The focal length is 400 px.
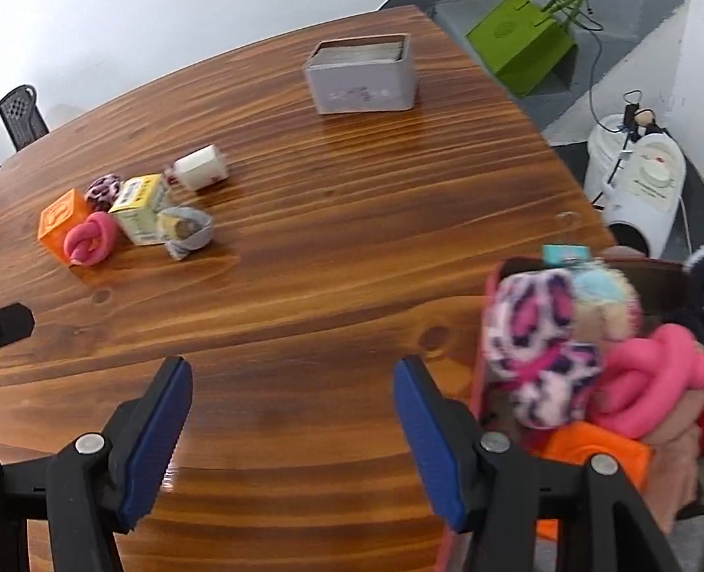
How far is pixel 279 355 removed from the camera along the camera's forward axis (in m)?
0.263

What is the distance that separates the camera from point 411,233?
0.984 ft

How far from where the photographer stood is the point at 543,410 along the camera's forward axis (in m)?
0.141

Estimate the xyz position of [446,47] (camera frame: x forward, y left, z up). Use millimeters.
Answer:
(469, -141, 319)

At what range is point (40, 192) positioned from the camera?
0.495m

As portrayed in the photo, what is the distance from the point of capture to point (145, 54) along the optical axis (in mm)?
1578

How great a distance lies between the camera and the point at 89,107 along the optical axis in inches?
69.40

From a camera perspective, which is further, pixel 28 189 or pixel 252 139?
pixel 28 189

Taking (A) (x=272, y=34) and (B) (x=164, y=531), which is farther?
(A) (x=272, y=34)

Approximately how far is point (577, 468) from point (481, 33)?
4.183 feet

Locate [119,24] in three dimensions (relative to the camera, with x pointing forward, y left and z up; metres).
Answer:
(1.413, 1.096, 1.287)

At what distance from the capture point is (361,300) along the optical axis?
0.906 ft

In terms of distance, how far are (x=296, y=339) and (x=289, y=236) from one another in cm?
9.5

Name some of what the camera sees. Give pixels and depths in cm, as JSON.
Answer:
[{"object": "green bag", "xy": [529, 36], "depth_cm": 83.9}, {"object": "pink container", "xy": [621, 403], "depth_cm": 15.0}]

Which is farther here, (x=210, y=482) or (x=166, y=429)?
(x=210, y=482)

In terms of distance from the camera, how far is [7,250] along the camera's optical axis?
1.404ft

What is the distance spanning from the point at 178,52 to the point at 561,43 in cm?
170.2

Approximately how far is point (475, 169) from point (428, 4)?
66.76 inches
